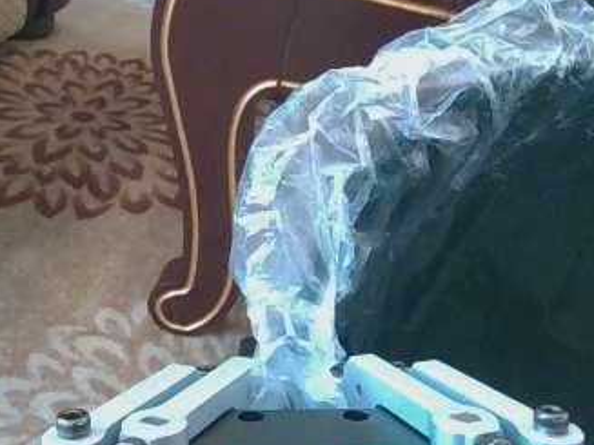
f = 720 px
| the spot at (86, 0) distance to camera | 63 inches |
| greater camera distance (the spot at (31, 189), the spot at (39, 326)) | the spot at (31, 189) |
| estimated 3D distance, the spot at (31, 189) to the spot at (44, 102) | 11 inches |
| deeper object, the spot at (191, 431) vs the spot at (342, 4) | the spot at (342, 4) |
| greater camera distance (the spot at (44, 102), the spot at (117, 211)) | the spot at (44, 102) |
